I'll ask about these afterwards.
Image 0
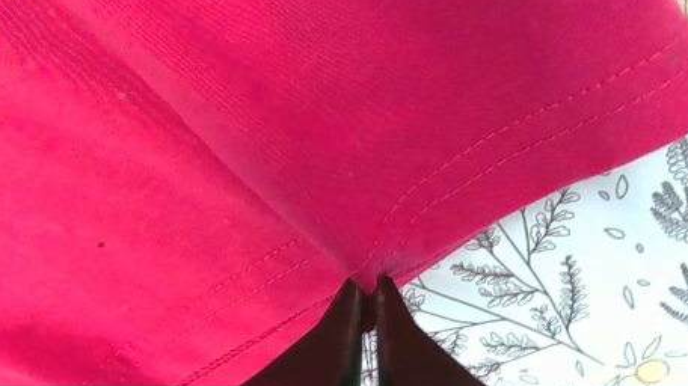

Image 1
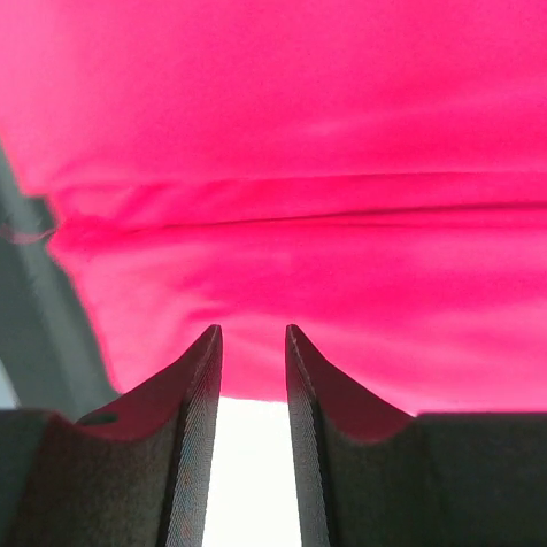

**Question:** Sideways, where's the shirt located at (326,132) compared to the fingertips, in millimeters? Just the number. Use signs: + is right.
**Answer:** 27

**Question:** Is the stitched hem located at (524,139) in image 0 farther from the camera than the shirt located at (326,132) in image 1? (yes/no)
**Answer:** no

